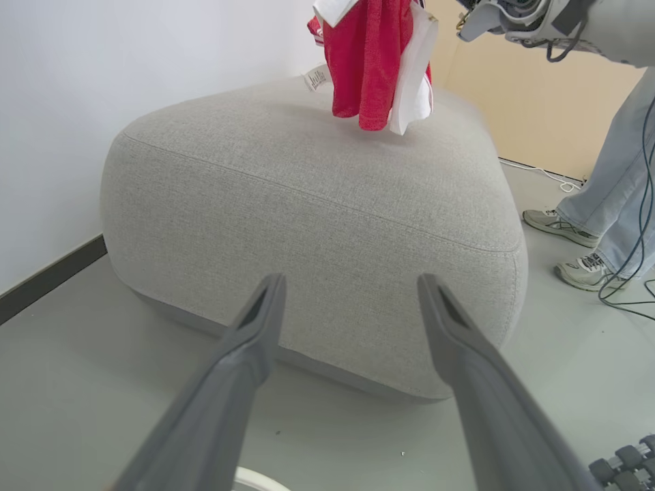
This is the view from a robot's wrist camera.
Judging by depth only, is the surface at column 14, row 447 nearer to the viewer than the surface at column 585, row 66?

Yes

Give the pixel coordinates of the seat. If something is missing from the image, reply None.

column 304, row 178

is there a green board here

No

